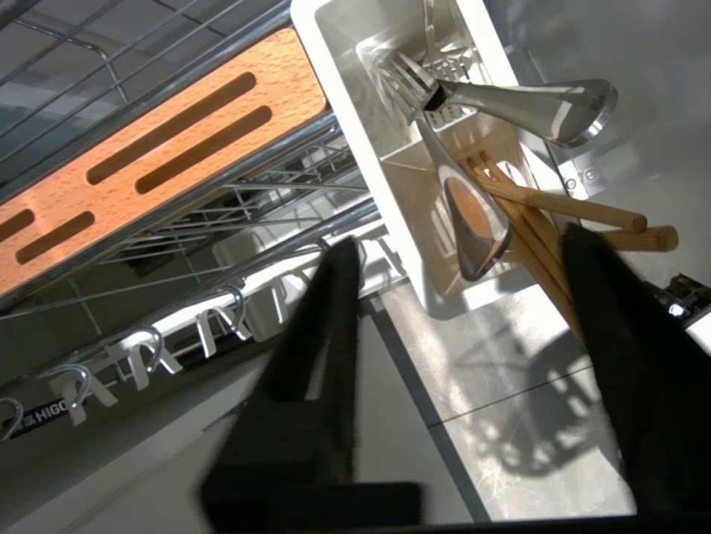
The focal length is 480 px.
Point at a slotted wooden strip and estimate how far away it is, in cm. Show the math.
Position in the image: (258, 97)
Endpoints: (104, 140), (147, 213)
Apparent size = √((147 − 104)² + (213 − 140)²) = 85 px
Physical size ≈ 4.4 cm
Depth = focal length × physical size / apparent size = 480 × 4.4 / 85 = 24.8 cm
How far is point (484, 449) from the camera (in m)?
0.845
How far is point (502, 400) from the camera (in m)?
0.807
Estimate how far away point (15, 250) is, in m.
0.280
